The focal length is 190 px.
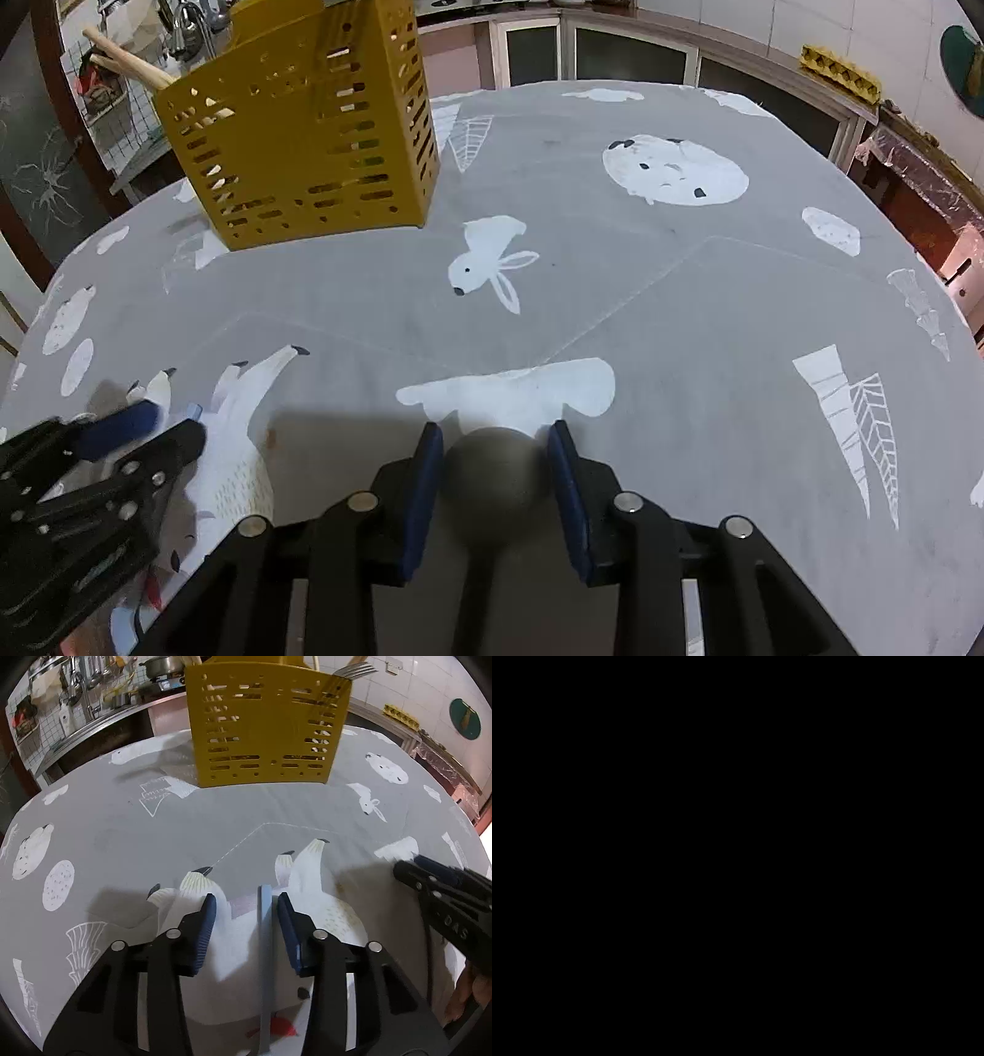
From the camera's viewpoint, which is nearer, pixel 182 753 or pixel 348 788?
pixel 348 788

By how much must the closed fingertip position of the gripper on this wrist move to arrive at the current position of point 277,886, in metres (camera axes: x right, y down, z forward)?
(0.023, -0.011, 0.001)

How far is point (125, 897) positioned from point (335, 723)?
24.5 centimetres

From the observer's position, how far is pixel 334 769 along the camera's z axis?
0.220m

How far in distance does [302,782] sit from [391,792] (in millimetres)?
145

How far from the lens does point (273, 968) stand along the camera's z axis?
10.0 centimetres

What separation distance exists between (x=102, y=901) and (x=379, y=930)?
8.62 inches

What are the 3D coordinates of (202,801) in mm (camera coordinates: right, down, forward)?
(-42, -49, 178)

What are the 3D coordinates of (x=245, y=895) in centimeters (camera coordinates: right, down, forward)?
(0.0, 3.0, 12.7)

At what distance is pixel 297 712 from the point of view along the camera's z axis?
133mm

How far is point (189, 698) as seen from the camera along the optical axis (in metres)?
0.113

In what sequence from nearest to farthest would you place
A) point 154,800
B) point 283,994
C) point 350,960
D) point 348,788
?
point 350,960 < point 283,994 < point 154,800 < point 348,788

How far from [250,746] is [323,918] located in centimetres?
16.0

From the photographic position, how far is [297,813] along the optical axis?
0.563 ft

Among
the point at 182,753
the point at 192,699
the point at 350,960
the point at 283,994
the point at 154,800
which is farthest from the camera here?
the point at 182,753

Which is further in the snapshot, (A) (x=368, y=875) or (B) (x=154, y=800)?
(B) (x=154, y=800)

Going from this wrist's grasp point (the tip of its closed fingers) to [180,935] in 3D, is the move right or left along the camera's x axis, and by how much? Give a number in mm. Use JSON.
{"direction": "left", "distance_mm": 29}

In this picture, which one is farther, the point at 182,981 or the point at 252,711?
the point at 252,711

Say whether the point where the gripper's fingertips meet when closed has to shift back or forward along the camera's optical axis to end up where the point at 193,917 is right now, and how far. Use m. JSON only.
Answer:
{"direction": "back", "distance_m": 0.039}

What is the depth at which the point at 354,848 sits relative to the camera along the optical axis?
150 mm

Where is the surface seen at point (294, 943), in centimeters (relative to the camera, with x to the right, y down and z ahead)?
(2.2, 4.1, 7.6)

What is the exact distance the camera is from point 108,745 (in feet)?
2.101

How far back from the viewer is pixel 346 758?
0.242 meters

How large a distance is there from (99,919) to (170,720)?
1052mm

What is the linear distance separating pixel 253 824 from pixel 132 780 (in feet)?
0.560

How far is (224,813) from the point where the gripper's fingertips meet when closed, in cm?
8.3

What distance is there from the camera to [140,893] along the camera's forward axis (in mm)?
125
